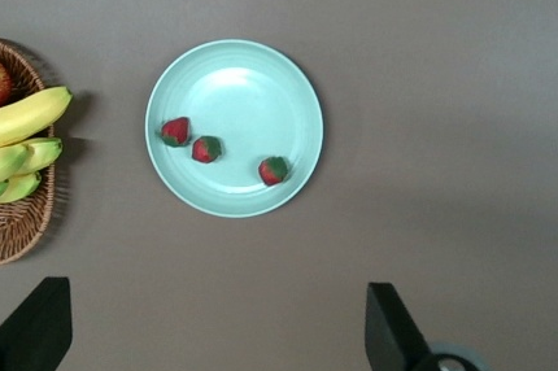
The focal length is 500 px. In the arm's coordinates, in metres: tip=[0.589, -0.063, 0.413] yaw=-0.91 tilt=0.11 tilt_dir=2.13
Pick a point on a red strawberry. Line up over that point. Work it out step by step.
Red strawberry: pixel (274, 170)
Spot straight below the gripper: (282, 147)
Error right in the picture ≈ -0.007 m
Error up in the picture ≈ -0.022 m
Picture right, in the arm's axes = (cos(yaw), sin(yaw)) = (cos(-0.91), sin(-0.91)) = (0.614, -0.790)
Picture up, in the arm's axes = (-sin(yaw), cos(yaw)) = (0.790, 0.614)
Move = error right × picture right + error up × picture up = -0.007 × (0.614, -0.790) + (-0.022) × (0.790, 0.614) = (-0.022, -0.008) m
New position = tip + move = (0.589, -0.063) + (-0.022, -0.008) = (0.567, -0.071) m
Length of the move = √((-0.022)² + (-0.008)²) = 0.023 m
Lined up already (within 0.02 m)? 0.023 ≥ 0.02, so no
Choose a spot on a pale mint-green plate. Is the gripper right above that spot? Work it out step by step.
Pale mint-green plate: pixel (242, 95)
Spot straight below the gripper: (282, 147)
Error right in the picture ≈ -0.045 m
Error up in the picture ≈ 0.061 m
Picture right, in the arm's axes = (cos(yaw), sin(yaw)) = (cos(-0.91), sin(-0.91)) = (0.614, -0.790)
Picture up, in the arm's axes = (-sin(yaw), cos(yaw)) = (0.790, 0.614)
Move = error right × picture right + error up × picture up = -0.045 × (0.614, -0.790) + 0.061 × (0.790, 0.614) = (0.021, 0.073) m
New position = tip + move = (0.589, -0.063) + (0.021, 0.073) = (0.610, 0.010) m
Length of the move = √(0.021² + 0.073²) = 0.076 m
Lined up (within 0.02 m)? 0.076 ≥ 0.02, so no
